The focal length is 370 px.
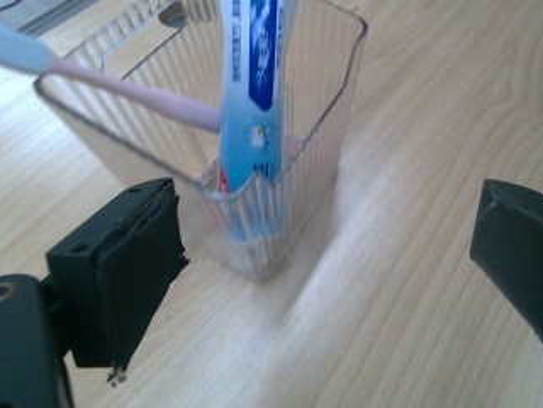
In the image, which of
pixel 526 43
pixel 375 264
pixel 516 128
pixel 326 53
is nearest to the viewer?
pixel 326 53

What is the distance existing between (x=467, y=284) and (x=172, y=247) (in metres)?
0.178

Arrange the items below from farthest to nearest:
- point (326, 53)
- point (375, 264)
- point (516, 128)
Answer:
1. point (516, 128)
2. point (375, 264)
3. point (326, 53)

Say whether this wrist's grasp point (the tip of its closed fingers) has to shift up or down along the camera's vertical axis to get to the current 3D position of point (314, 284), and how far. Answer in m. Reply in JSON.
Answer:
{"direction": "down", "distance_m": 0.045}

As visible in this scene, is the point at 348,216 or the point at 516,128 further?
the point at 516,128

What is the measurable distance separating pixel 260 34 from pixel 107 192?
0.163 meters

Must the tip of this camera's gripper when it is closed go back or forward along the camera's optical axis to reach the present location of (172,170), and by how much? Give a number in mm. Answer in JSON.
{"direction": "forward", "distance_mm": 21}

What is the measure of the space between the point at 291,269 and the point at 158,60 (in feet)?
0.441

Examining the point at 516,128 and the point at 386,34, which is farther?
the point at 386,34

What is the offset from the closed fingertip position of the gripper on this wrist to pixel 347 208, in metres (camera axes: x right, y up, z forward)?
(0.029, -0.001, 0.125)

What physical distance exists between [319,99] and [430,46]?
160 mm

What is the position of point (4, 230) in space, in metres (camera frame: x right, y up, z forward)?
(-0.171, -0.017, 0.251)

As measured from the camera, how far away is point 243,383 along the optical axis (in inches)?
7.49

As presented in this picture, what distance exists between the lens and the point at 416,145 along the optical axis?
25.5 cm

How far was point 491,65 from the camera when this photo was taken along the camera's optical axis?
0.290m

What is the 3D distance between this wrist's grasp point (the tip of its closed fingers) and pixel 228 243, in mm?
82

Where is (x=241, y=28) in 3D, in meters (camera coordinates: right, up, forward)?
(-0.012, 0.071, 0.149)

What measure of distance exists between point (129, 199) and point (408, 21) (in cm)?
32.9

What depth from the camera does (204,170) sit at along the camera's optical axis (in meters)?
0.259

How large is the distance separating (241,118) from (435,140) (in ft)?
0.530

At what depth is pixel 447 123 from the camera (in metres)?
0.263

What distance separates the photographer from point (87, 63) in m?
0.164

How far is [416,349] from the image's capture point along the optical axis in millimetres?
189

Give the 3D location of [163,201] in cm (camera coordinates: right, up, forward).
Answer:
(-2.6, 0.1, 9.4)

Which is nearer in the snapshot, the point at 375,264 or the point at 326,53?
the point at 326,53

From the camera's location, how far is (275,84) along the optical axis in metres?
0.159

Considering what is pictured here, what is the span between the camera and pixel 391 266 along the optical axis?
0.213m
